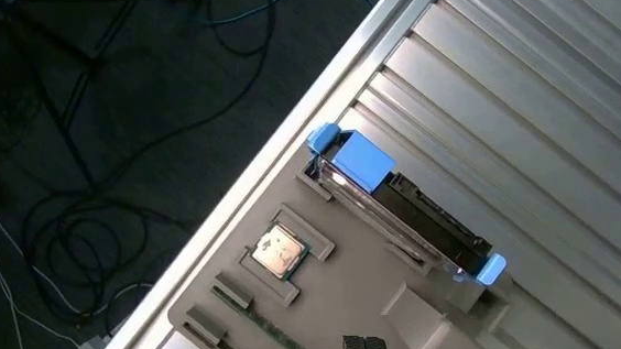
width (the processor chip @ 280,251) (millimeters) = 36
